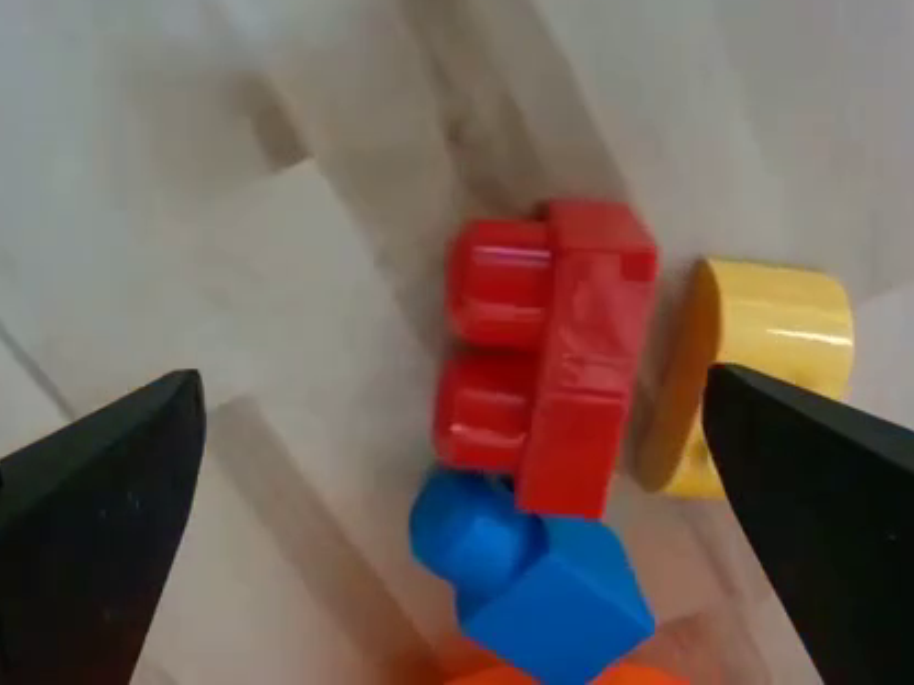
How far left or right of the fingertips is the red block? Spell it out. Answer: two centimetres right
Forward distance along the approach axis, fingertips to the red block? Spell it out. Answer: four centimetres
